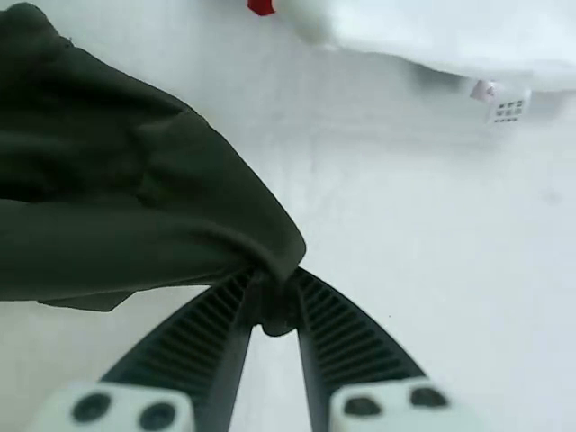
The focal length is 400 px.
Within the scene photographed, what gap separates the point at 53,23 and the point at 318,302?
15.1cm

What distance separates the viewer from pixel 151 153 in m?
0.16

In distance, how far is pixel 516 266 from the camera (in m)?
0.20

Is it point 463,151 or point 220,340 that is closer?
point 220,340

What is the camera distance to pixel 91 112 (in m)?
0.16

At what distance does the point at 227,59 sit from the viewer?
169 millimetres

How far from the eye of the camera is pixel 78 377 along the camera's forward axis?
18.7cm

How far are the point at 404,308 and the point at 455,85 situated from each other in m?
0.10

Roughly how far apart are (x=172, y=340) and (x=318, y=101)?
0.393 feet

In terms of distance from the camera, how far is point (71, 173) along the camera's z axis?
6.29 inches

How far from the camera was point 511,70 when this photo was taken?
0.390 ft

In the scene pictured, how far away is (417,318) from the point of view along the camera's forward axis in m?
0.20

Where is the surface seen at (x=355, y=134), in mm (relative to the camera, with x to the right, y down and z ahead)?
(26, -36, 179)

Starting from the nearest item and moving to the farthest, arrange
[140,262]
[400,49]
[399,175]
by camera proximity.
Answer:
1. [400,49]
2. [140,262]
3. [399,175]

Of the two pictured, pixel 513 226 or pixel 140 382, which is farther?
pixel 513 226

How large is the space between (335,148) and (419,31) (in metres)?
0.08

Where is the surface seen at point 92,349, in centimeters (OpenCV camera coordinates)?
(-9.3, 6.1, 18.5)
